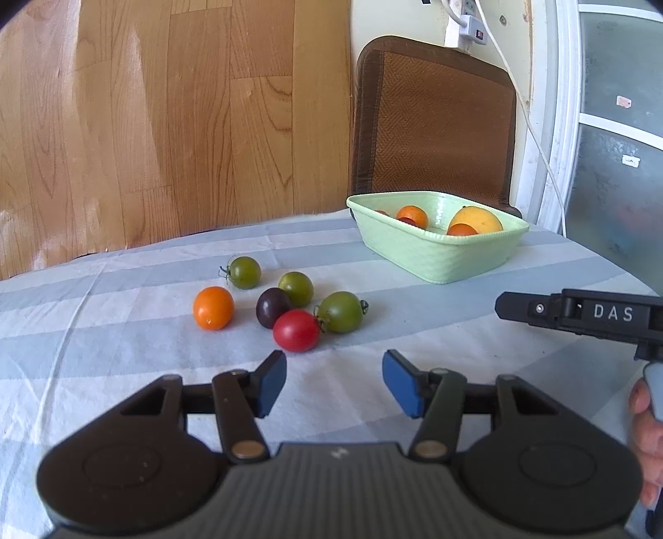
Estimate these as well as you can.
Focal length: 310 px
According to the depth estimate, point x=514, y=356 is 19.3 cm from the camera.
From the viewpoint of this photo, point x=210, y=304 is 20.1 cm away.
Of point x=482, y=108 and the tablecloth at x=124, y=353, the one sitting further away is point x=482, y=108.
